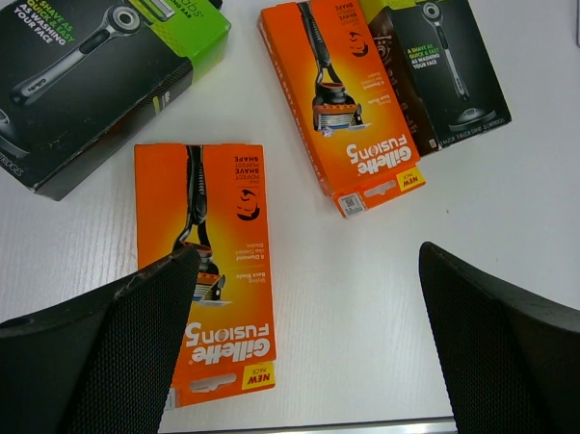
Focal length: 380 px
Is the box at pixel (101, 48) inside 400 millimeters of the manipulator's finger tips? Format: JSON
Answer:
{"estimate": true}
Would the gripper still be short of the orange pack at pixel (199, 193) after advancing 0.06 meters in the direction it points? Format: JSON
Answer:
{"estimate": true}
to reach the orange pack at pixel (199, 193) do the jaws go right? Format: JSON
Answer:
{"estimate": false}
